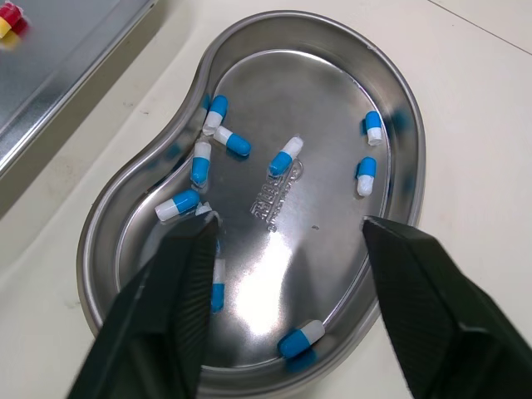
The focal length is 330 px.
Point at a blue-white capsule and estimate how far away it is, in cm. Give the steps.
Location: (291, 151)
Edges: (271, 175), (300, 138)
Apparent span = √((300 − 271)² + (175 − 138)²) = 47 px
Physical span ≈ 2.5 cm
Depth = focal length × physical span ÷ apparent span = 330 × 2.5 ÷ 47 = 17.6 cm
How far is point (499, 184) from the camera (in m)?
0.18
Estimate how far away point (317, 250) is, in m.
0.15
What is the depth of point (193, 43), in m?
0.18
